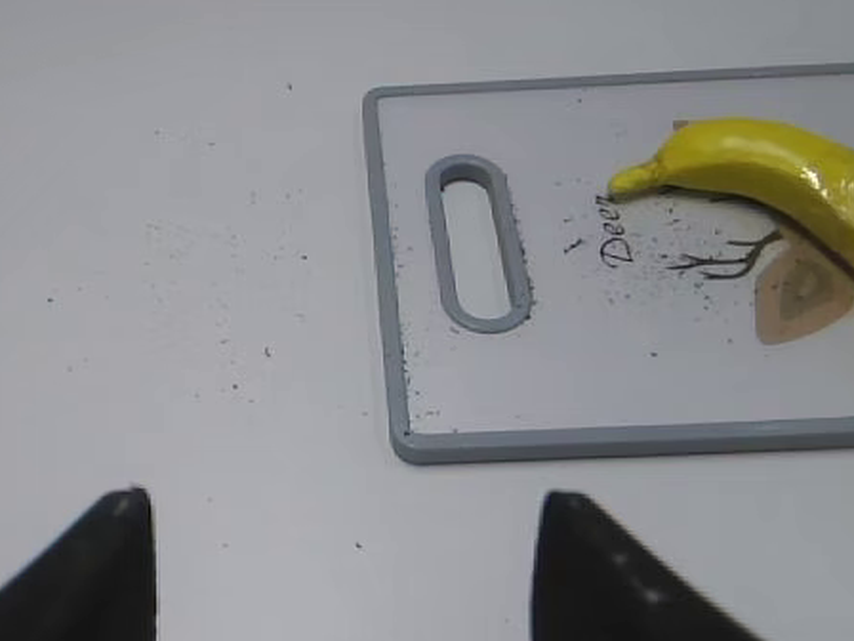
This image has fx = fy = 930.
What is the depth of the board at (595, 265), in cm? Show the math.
True size ≈ 20.2 cm
Edges: (378, 275), (831, 256)
Size in the image = √((831 − 378)² + (275 − 256)²) = 453 px
Distance = focal length × true size / size in the image = 930 × 20.2 / 453 = 41.5 cm
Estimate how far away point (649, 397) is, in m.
0.380
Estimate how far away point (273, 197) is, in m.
0.466
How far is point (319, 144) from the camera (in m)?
0.488
